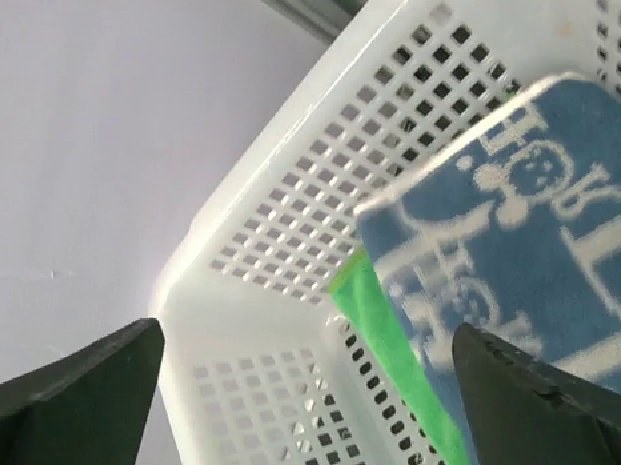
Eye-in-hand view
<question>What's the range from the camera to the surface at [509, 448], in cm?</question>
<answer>10.7 cm</answer>
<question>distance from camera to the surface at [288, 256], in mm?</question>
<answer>284 mm</answer>
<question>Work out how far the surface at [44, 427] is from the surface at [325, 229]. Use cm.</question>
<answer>20.1 cm</answer>
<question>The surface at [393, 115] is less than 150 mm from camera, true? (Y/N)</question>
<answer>N</answer>
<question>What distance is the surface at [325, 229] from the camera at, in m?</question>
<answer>0.276 m</answer>
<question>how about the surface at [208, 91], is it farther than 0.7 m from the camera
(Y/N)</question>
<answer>N</answer>
